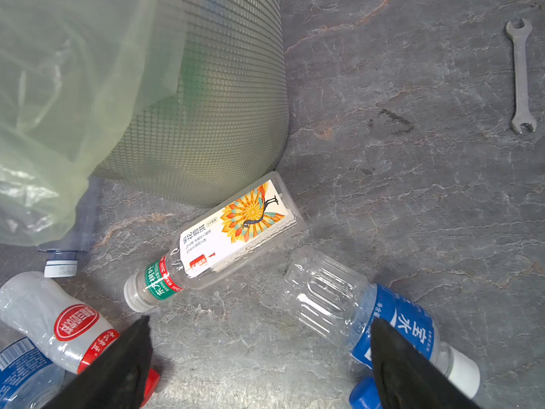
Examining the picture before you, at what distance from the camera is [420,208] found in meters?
0.284

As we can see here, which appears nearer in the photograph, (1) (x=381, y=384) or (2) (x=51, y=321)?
(1) (x=381, y=384)

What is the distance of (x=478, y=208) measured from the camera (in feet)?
0.904

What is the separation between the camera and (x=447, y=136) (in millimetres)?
294

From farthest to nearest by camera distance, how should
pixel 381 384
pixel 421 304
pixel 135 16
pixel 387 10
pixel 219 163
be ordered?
pixel 387 10 → pixel 421 304 → pixel 219 163 → pixel 381 384 → pixel 135 16

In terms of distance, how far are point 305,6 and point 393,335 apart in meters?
0.416

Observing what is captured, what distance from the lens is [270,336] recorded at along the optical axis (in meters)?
0.284

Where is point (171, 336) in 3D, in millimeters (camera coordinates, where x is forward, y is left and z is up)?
(301, 119, -144)

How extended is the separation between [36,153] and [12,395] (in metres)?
0.325

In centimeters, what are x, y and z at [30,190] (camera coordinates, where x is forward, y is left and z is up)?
(8.3, 8.3, 0.4)

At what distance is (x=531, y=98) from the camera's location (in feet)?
0.944

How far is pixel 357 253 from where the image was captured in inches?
11.25

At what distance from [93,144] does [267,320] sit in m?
0.249

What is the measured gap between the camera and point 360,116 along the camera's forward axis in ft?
1.033

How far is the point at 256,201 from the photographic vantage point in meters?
0.245

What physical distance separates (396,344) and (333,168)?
24.2cm

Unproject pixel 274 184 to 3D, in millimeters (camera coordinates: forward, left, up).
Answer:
(246, -1, 19)

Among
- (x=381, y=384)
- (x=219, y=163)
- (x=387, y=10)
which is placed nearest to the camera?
(x=381, y=384)

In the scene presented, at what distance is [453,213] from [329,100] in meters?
0.184

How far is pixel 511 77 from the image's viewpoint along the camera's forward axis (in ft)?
0.968

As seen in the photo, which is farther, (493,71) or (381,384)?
(493,71)

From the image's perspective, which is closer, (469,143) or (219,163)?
(219,163)

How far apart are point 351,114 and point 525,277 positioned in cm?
22.8
